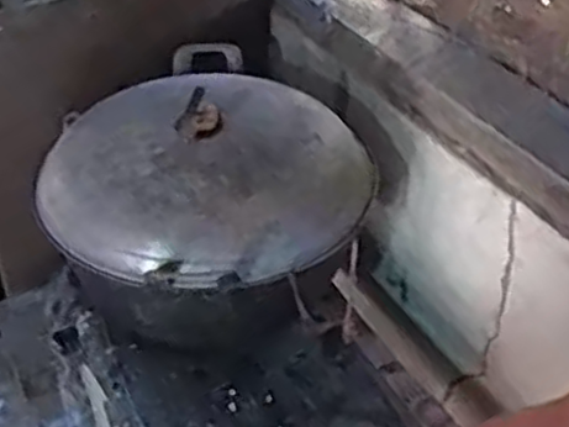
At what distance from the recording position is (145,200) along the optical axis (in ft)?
3.580

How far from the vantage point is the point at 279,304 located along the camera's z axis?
1198 mm

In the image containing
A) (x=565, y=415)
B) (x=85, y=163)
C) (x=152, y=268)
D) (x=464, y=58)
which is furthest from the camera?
(x=464, y=58)

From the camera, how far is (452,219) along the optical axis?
1305 millimetres

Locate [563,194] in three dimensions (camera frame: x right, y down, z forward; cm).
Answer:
(35.3, -2.5, 115.2)

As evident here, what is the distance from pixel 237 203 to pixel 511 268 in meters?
0.395

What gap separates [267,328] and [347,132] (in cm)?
29.5

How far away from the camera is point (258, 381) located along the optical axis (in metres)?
1.195

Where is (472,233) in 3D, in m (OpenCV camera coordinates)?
(0.267, 0.029, 1.284)

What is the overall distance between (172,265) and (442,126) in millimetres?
470

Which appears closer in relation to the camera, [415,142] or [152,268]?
[152,268]

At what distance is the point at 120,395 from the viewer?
1200mm

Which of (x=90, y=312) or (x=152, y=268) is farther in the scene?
(x=90, y=312)

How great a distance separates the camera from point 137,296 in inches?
41.83

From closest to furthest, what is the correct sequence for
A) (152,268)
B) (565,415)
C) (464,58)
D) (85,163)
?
(565,415) → (152,268) → (85,163) → (464,58)

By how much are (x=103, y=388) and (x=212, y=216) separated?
1.107 ft

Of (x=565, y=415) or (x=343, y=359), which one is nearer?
(x=565, y=415)

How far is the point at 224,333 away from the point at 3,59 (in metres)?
0.525

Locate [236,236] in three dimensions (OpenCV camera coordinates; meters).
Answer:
(-0.058, 0.027, 1.047)

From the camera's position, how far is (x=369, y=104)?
4.567 feet

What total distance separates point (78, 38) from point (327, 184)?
458mm

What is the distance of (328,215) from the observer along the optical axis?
1.112 m

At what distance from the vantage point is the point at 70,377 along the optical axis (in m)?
1.283
